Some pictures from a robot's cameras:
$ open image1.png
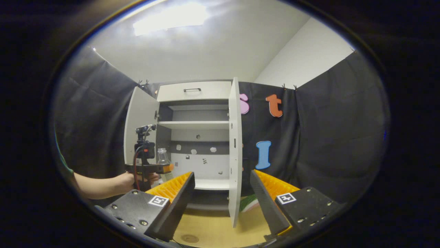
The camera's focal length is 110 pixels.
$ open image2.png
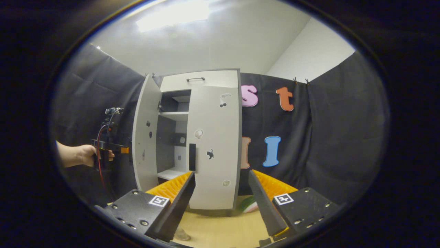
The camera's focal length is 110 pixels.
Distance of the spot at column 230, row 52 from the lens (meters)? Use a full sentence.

The range from the camera to the spot at column 230, row 52 is 1.90 m.

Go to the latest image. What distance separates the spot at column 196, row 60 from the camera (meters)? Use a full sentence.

From where the picture was taken, the spot at column 196, row 60 is about 2.14 m away.

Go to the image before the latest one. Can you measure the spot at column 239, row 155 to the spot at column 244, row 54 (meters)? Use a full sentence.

In the real scene, the spot at column 239, row 155 and the spot at column 244, row 54 are separated by 2.53 m, point to point.

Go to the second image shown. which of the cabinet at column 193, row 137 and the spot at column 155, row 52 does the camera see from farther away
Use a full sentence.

Comparing the cabinet at column 193, row 137 with the spot at column 155, row 52, the object at greater depth is the spot at column 155, row 52.

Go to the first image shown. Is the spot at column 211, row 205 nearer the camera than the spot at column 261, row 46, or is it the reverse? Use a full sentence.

Of the spot at column 211, row 205 and the spot at column 261, row 46, nearest the camera position is the spot at column 211, row 205.

